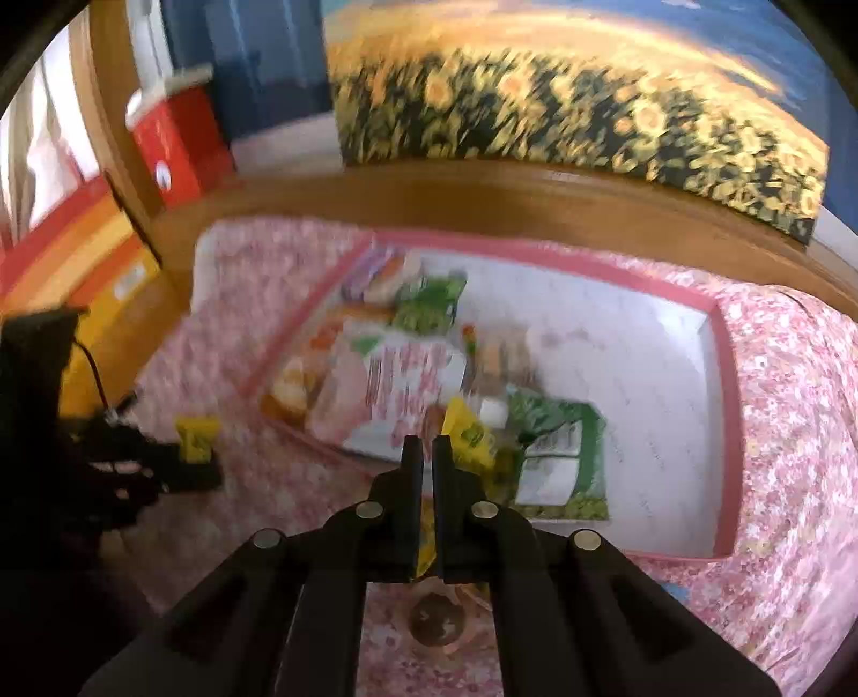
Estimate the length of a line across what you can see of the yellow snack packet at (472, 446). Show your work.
Actual size ~ 3.3 cm
Opposite edges: (445, 415), (492, 470)
Apparent size = sqrt((492 - 445)**2 + (470 - 415)**2) = 72 px
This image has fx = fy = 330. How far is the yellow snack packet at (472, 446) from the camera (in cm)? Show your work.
Depth = focal length * actual size / apparent size = 330 * 3.3 / 72 = 15.1 cm
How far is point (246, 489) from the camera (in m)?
0.17
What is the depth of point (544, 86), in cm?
17.8
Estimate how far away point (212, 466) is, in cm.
16.3
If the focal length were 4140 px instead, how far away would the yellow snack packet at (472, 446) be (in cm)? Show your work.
Depth = focal length * actual size / apparent size = 4140 * 3.3 / 72 = 189.8 cm
